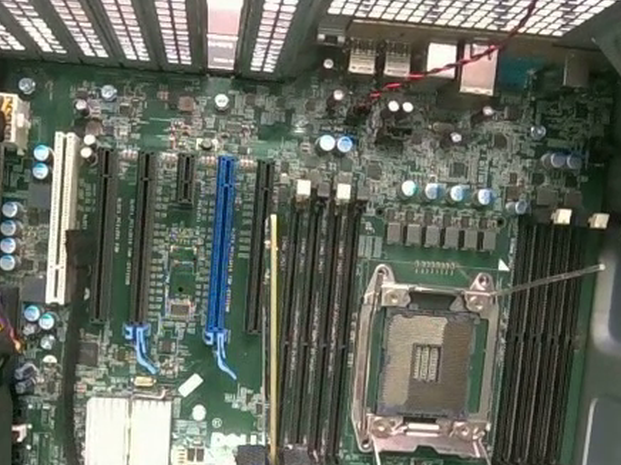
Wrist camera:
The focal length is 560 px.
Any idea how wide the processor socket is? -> 7.8 cm
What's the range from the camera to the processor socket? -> 30.3 cm
